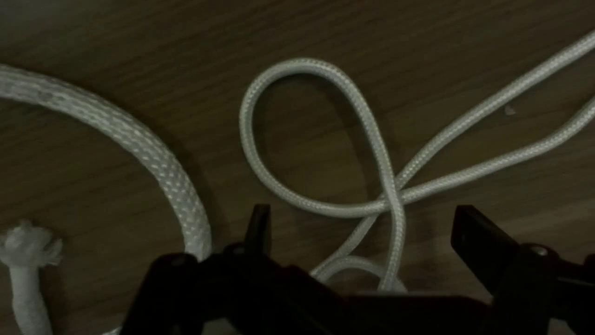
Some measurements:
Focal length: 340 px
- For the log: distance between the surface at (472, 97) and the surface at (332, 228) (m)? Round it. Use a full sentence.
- A string stretched from the surface at (472, 97) to the surface at (332, 228) would measure 0.10 m.
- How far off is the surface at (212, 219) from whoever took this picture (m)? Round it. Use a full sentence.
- From where the picture was taken, the surface at (212, 219) is about 0.18 m away.
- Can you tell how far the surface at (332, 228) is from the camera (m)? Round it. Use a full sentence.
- From the viewpoint of this photo, the surface at (332, 228) is 0.19 m away.
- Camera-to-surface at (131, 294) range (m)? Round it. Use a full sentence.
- The depth at the surface at (131, 294) is 0.20 m.
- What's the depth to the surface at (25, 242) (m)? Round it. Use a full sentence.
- Measured from the camera, the surface at (25, 242) is 0.18 m away.
